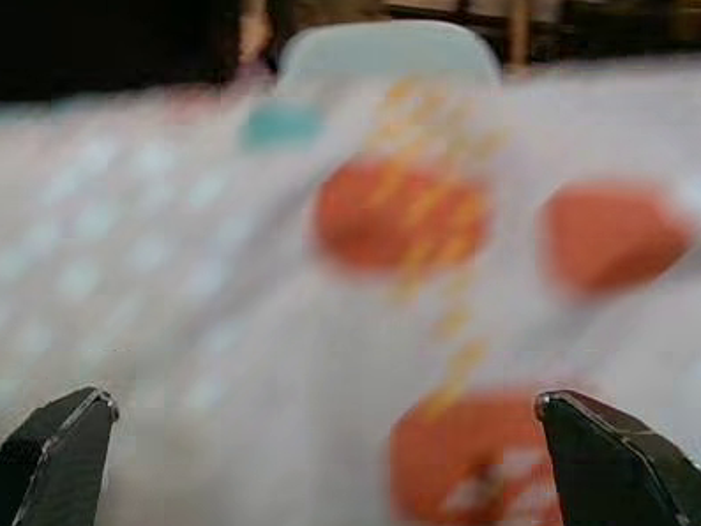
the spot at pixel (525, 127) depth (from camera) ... 14.3 centimetres
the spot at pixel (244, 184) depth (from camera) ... 13.5 centimetres
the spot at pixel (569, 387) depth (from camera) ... 13.2 centimetres
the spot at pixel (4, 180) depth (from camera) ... 12.7 centimetres
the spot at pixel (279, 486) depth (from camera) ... 12.2 centimetres
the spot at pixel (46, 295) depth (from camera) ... 12.6 centimetres
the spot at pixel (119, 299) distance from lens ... 12.9 centimetres
